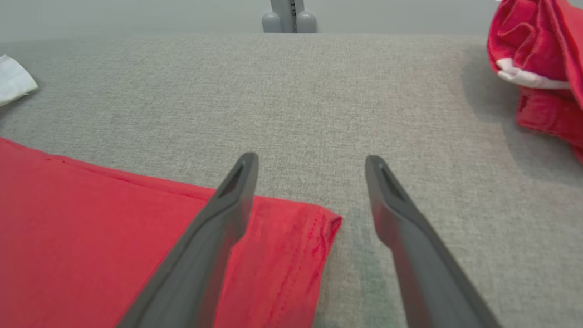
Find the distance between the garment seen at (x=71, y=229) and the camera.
Around 15.0 centimetres.
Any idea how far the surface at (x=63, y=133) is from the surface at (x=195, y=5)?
roughly 45.4 centimetres
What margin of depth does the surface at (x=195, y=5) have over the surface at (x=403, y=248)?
Around 47.3 centimetres deeper.
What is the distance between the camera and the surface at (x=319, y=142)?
The surface at (x=319, y=142) sits about 16.8 centimetres away.
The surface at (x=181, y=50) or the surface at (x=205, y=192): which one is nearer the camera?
That would be the surface at (x=205, y=192).
